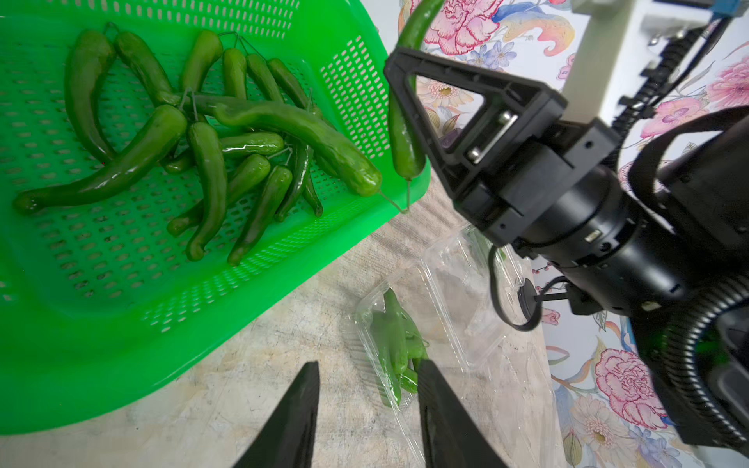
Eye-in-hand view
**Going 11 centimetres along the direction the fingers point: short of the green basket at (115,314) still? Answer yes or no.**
No

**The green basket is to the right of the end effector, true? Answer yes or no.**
No

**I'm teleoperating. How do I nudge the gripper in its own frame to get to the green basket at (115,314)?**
16.1 centimetres left, 3.2 centimetres down and 6.2 centimetres forward

